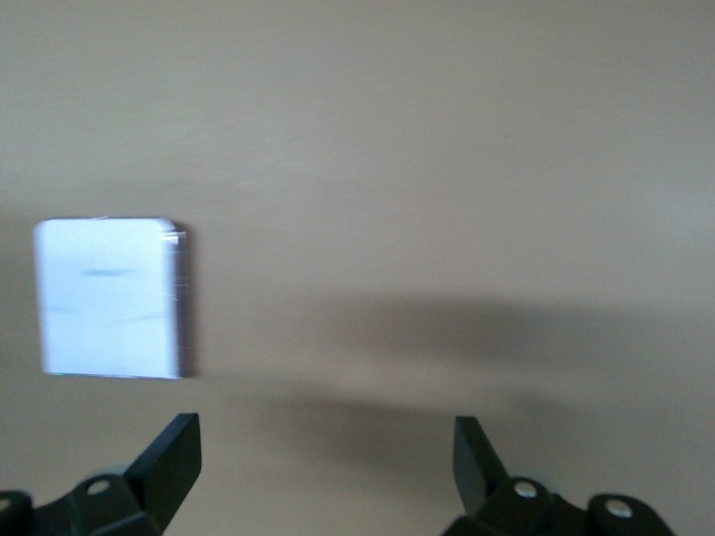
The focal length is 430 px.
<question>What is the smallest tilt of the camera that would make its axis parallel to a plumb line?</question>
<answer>5 degrees.</answer>
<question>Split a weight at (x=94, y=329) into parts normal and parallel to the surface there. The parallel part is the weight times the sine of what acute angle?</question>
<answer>1 degree.</answer>
